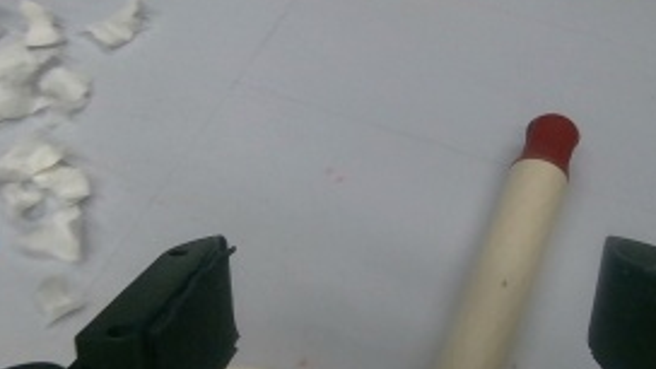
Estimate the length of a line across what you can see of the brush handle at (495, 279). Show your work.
Actual span ≈ 2.2 cm
Endpoints: (474, 271), (530, 292)
Span in the image = sqrt((530 - 474)^2 + (292 - 271)^2) = 60 px
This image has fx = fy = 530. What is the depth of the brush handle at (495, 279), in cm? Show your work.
Distance from the camera = focal length * actual span / span in the image = 530 * 2.2 / 60 = 19.4 cm
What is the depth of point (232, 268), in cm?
19.7
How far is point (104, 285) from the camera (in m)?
0.192
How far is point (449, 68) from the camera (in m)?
0.255
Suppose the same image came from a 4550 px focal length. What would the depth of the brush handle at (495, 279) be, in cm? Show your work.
Distance from the camera = focal length * actual span / span in the image = 4550 * 2.2 / 60 = 166.8 cm
